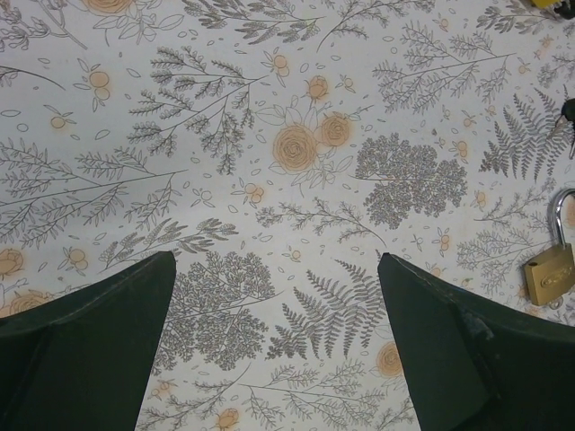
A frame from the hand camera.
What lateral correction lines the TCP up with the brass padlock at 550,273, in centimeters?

30.4 centimeters to the right

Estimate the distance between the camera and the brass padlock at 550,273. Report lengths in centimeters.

39.1 centimeters

